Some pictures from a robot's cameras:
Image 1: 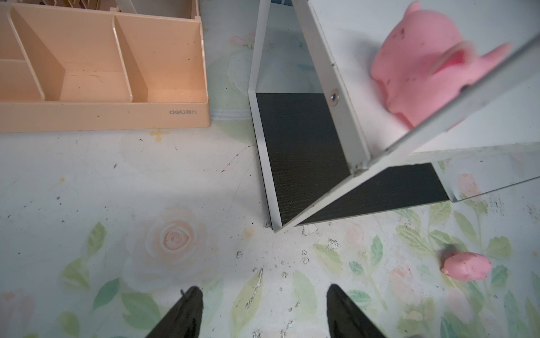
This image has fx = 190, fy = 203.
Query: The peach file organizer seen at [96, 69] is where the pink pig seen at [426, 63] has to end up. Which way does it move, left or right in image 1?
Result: left
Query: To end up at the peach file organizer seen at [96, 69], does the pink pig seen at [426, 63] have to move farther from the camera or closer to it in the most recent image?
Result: farther
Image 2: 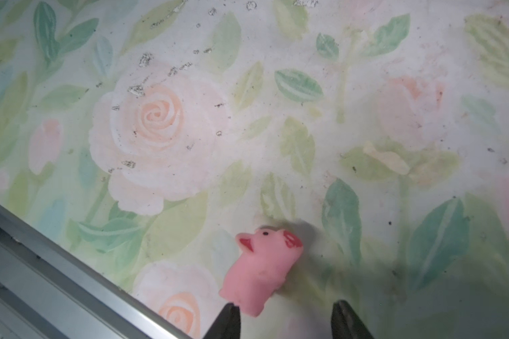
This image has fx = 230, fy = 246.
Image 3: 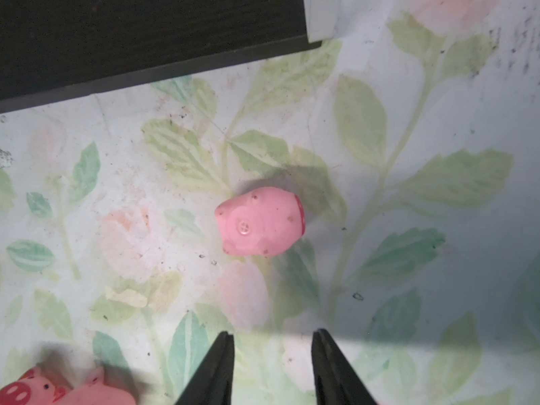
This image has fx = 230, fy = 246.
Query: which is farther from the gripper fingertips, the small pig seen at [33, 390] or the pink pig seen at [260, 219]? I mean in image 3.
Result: small pig
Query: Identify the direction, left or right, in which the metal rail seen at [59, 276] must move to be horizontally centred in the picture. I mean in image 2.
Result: right
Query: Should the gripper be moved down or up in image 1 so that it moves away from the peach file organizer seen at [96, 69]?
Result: down
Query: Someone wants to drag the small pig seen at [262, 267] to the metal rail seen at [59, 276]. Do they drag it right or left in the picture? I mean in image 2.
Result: left
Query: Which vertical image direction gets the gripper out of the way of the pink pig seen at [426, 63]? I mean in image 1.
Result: down
